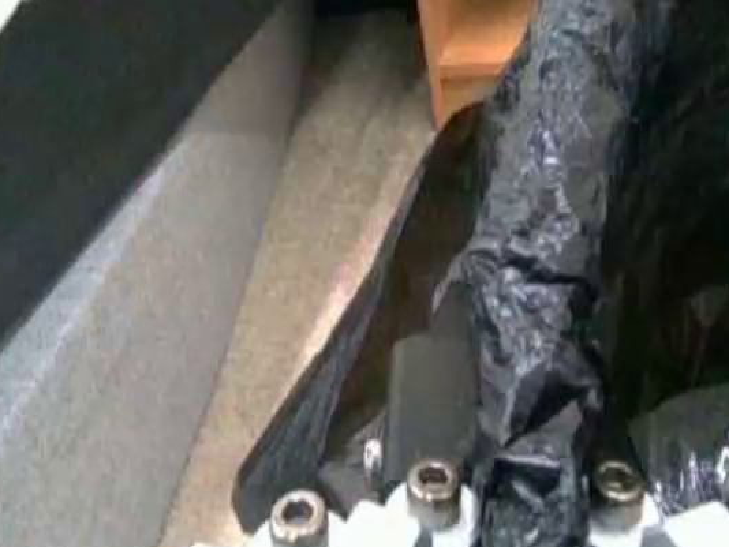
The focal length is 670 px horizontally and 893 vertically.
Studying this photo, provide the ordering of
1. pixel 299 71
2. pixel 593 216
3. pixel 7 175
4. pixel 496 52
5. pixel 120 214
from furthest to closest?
pixel 299 71
pixel 496 52
pixel 120 214
pixel 7 175
pixel 593 216

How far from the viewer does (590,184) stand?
0.364 feet

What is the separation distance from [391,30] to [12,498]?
79.3 cm

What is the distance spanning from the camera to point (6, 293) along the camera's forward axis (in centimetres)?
39.2

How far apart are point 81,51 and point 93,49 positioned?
0.035ft

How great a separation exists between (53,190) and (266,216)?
0.37 metres

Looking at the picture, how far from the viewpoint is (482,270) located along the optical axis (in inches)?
4.32

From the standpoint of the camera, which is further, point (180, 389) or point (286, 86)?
point (286, 86)

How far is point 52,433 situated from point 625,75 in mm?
384

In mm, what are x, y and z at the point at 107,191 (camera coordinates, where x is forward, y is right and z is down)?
(461, -169, -40)

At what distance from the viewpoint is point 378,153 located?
32.61 inches

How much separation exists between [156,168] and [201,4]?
10.2 cm

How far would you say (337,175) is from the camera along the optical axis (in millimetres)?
820

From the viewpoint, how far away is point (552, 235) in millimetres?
109

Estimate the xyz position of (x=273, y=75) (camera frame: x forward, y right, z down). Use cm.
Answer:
(83.4, -10.8, -17.9)

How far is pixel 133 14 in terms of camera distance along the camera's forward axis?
46.0 centimetres

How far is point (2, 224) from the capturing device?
0.38 meters

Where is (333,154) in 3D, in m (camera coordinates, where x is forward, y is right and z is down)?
(0.849, -0.036, -0.111)

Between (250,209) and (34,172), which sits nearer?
(34,172)

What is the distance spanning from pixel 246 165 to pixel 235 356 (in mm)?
163

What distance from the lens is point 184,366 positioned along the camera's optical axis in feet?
1.82

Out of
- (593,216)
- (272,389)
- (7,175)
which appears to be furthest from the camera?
(272,389)

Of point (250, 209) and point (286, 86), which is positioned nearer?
point (250, 209)
